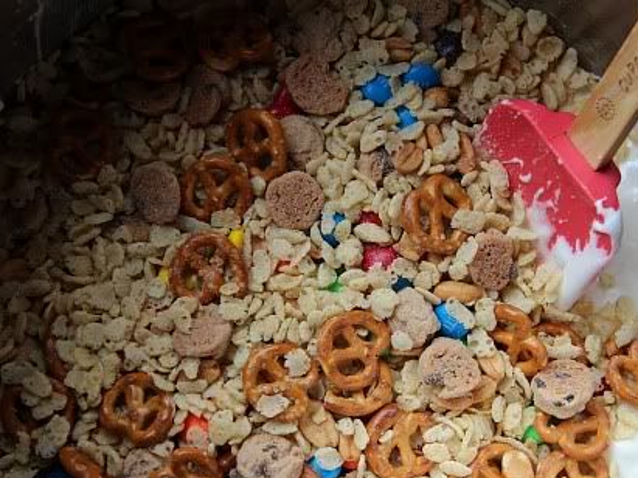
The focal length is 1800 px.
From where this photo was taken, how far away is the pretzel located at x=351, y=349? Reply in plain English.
Along the camera's viewing axis, the pretzel located at x=351, y=349 is 0.64 m out.
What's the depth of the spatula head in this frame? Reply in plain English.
Measured from the camera, the spatula head is 0.64 m away.
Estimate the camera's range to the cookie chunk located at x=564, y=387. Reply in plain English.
The range from the camera to the cookie chunk located at x=564, y=387 is 0.63 m.
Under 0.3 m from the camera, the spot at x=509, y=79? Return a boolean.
false
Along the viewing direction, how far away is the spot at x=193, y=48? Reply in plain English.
From the viewpoint of this photo, the spot at x=193, y=48 is 0.67 m away.
